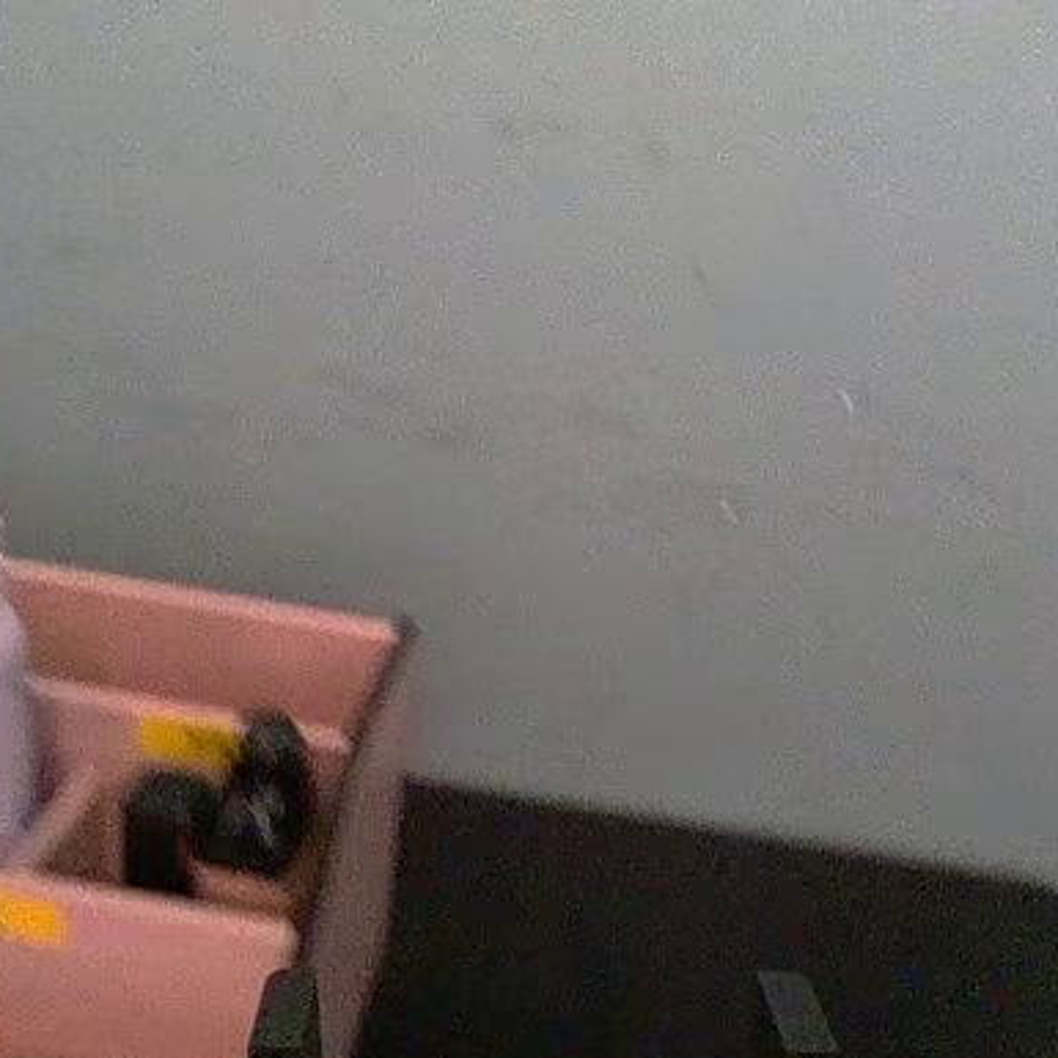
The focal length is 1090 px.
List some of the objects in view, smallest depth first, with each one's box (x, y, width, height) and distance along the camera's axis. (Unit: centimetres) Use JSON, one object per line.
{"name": "black plastic object", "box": [124, 769, 99, 127], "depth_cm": 28.0}
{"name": "black plastic object", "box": [195, 709, 118, 168], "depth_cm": 28.0}

